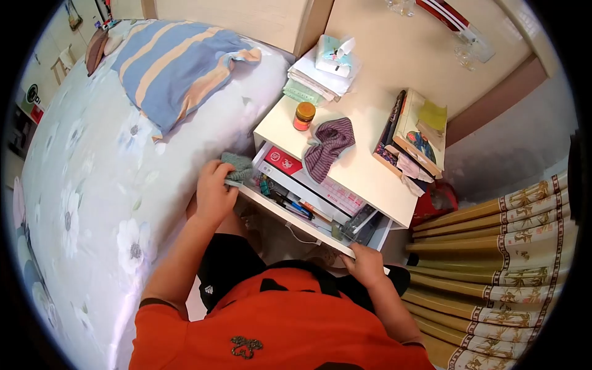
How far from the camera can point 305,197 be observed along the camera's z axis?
51.9cm

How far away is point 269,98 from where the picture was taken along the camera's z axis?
1.547ft

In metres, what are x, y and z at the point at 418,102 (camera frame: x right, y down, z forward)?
(0.385, -0.232, 0.464)

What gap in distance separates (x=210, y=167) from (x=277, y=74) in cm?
33.3

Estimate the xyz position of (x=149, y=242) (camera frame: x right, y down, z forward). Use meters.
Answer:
(-0.328, 0.147, 0.316)

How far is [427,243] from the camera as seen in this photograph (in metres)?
0.706

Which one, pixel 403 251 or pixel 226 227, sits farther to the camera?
pixel 403 251

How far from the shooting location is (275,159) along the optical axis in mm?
532

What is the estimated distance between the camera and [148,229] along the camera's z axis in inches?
12.69

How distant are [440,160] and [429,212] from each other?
34.8 cm

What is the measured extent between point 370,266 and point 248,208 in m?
0.624

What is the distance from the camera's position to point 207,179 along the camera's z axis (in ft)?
1.047

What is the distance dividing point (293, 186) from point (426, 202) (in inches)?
21.79

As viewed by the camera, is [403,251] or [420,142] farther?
[403,251]

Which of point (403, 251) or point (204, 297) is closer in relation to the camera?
point (204, 297)

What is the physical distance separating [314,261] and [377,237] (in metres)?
0.359

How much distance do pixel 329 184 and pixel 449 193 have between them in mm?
633

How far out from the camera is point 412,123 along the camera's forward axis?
0.422m

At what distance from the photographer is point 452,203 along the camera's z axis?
2.040 ft

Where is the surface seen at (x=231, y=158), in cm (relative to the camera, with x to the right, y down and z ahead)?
(-13.9, -4.2, 40.2)

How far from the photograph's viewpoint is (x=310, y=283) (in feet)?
1.077
